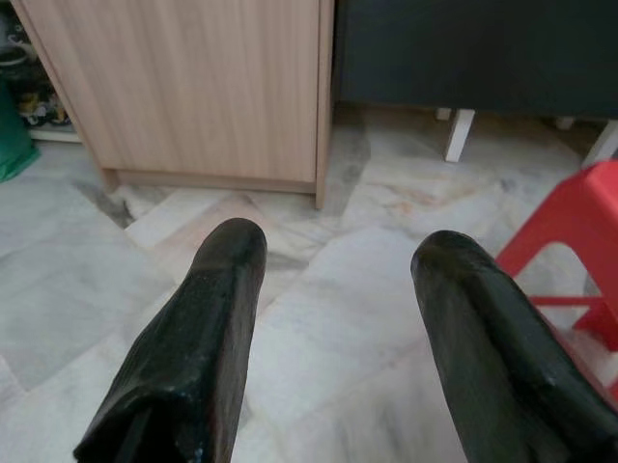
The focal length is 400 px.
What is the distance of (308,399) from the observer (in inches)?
26.54

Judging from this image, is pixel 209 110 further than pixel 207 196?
No

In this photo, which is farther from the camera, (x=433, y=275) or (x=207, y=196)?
(x=207, y=196)

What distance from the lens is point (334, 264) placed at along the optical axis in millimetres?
879

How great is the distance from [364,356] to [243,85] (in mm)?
573

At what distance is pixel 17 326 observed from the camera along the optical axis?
76.4cm

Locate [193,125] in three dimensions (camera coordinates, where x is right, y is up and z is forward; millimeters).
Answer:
(-262, 234, 840)

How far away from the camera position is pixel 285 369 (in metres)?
0.71

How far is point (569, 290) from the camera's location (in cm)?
84.3

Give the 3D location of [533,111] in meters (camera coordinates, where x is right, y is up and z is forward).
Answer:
(0.518, 0.291, 0.918)

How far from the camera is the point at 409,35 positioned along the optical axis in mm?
826

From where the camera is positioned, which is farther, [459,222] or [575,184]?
[459,222]

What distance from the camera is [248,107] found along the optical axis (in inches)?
31.39

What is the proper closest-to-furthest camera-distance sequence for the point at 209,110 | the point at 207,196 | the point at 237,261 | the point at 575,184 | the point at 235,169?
the point at 237,261 < the point at 575,184 < the point at 209,110 < the point at 235,169 < the point at 207,196

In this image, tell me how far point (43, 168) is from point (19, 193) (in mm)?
108

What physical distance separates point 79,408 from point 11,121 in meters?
0.84

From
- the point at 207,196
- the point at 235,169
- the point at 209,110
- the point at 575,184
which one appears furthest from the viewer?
the point at 207,196

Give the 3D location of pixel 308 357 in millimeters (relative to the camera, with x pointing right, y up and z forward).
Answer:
(-11, -230, 727)

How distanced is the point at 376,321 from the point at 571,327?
0.39 metres

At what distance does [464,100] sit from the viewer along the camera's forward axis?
91.5 centimetres

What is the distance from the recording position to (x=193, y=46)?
715 millimetres

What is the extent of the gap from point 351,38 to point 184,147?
0.44 meters

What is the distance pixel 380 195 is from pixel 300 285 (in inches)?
14.19
